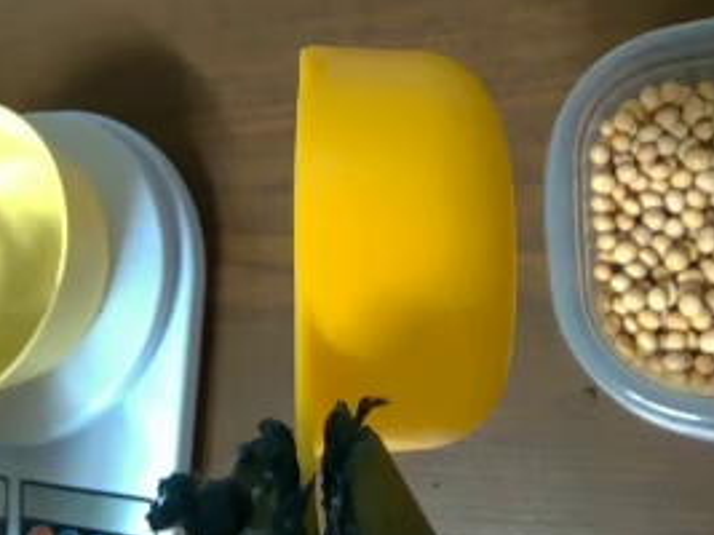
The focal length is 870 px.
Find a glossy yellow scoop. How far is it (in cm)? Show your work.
Position in the image: (405, 172)
Endpoints: (405, 52), (405, 448)
Span in the image = 448 - 52 = 396 px
Real span ≈ 5.4 cm
Depth = focal length × real span / span in the image = 870 × 5.4 / 396 = 11.9 cm
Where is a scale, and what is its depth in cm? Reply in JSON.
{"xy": [46, 461], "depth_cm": 36.1}
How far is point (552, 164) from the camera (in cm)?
26.0
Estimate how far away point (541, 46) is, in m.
0.341
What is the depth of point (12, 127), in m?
0.330
